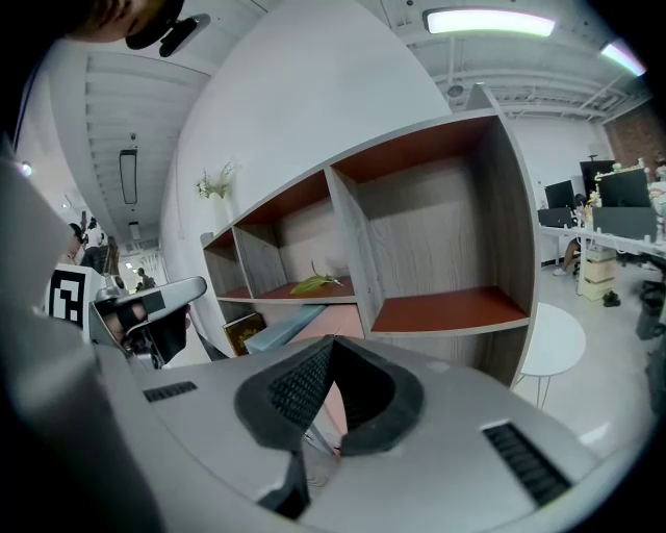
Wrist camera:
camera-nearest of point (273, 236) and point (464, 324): Point (464, 324).
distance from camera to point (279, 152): 423 mm.
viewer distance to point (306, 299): 295 mm.
